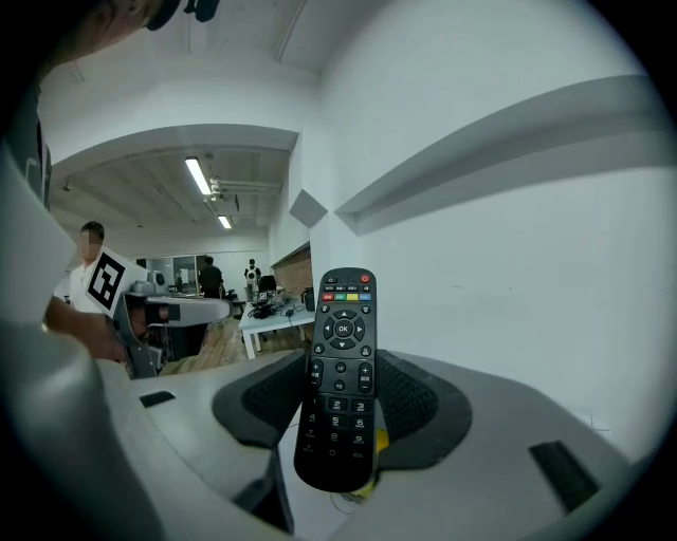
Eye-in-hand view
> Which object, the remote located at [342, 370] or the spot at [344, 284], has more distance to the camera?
spot at [344, 284]
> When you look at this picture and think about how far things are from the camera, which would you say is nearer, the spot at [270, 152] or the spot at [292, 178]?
spot at [292, 178]
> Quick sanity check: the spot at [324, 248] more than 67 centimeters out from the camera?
yep
